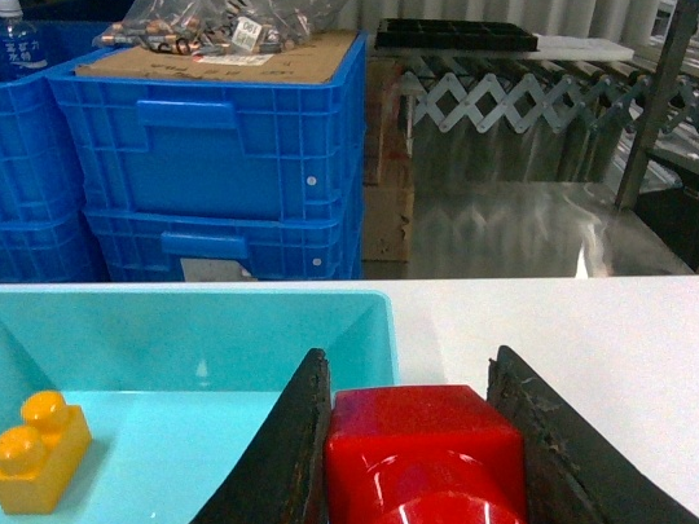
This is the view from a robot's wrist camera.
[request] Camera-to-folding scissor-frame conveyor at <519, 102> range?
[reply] 146.5 cm
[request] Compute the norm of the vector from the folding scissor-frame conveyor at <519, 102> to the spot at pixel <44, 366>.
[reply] 137.5 cm
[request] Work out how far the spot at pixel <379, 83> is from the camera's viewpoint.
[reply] 96.8 cm
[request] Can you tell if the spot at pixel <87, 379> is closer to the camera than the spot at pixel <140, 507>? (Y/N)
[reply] N
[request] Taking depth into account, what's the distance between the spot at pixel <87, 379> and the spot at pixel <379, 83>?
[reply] 73.7 cm
